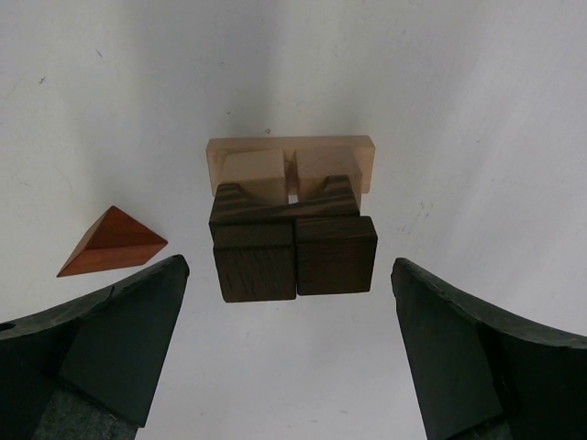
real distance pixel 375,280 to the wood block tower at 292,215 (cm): 15.1
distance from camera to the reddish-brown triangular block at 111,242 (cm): 20.5
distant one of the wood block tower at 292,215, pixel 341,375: pixel 341,375
